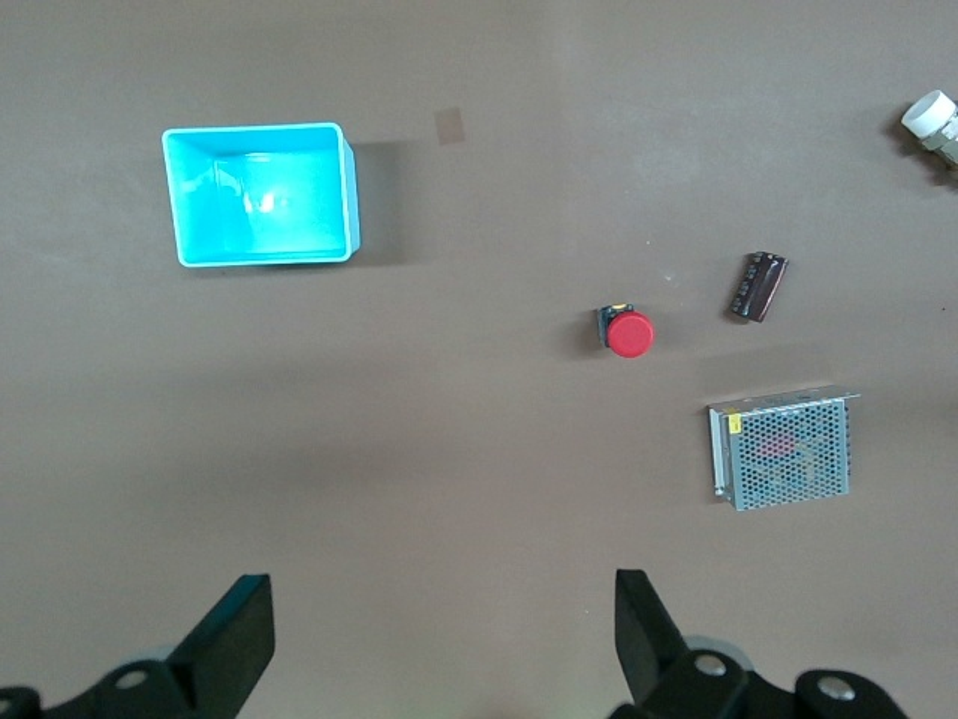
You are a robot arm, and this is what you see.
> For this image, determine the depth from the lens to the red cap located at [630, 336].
48.5 cm
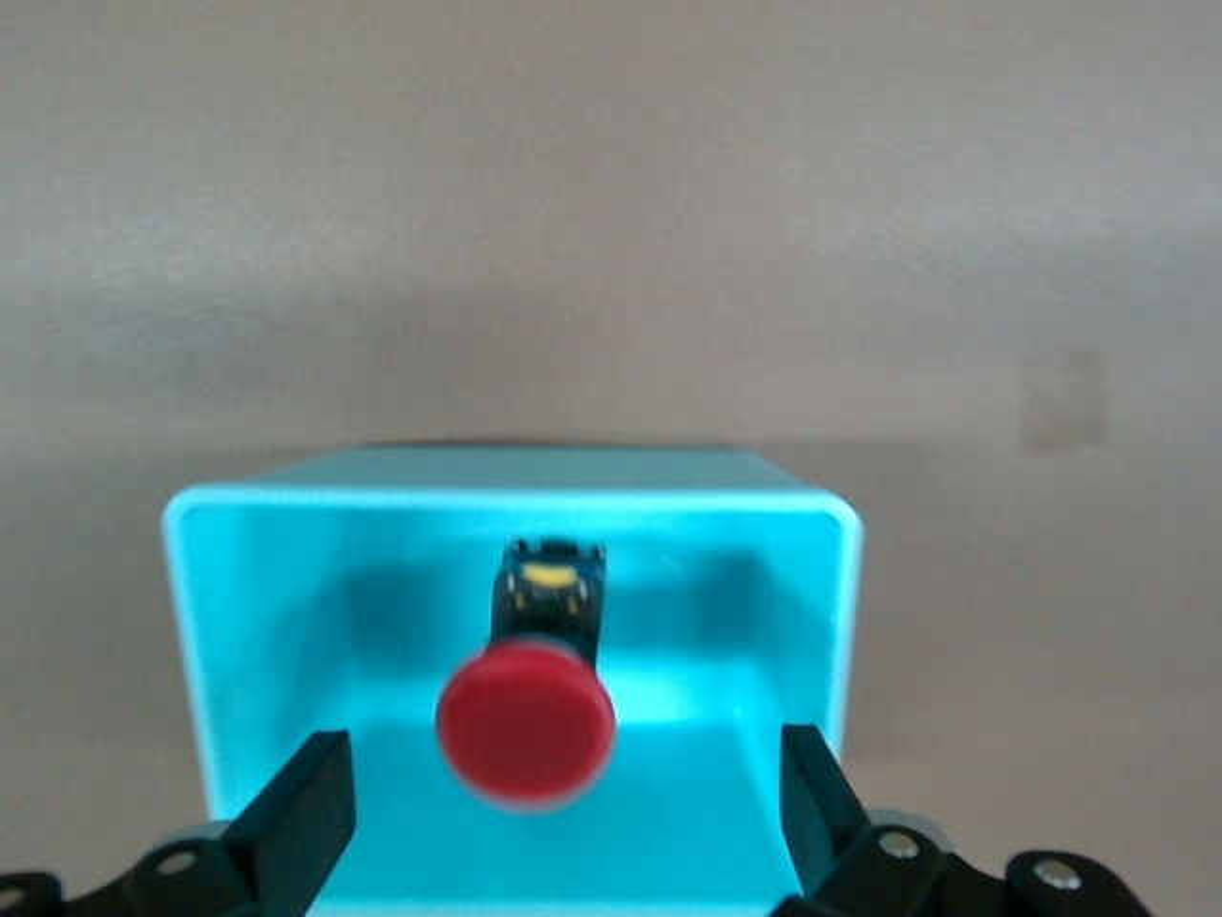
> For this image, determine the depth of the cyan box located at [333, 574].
21.7 cm
